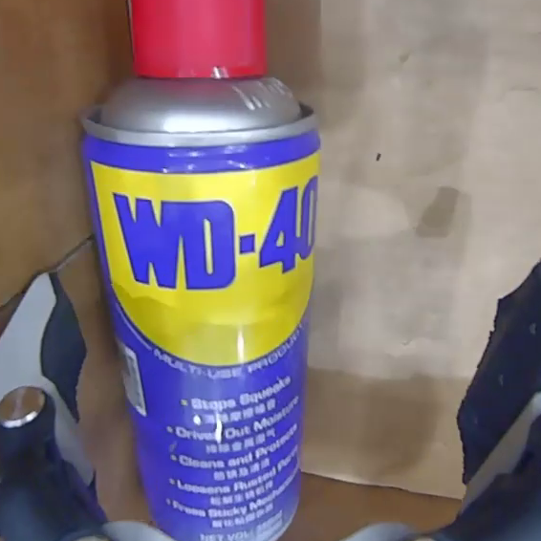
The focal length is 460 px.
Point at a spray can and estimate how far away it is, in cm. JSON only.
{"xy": [202, 155], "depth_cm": 9.8}
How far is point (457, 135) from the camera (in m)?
0.14
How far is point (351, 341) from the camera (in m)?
0.19
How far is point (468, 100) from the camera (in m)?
0.14
